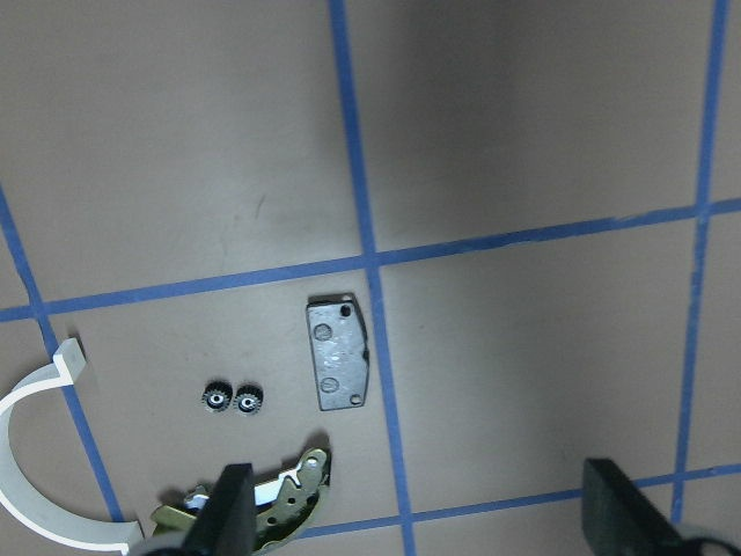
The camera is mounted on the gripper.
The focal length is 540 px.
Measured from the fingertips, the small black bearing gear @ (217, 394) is 283 mm away.
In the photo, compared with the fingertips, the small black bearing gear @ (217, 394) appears higher.
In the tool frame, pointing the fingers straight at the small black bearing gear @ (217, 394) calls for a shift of 134 mm left and 57 mm down.
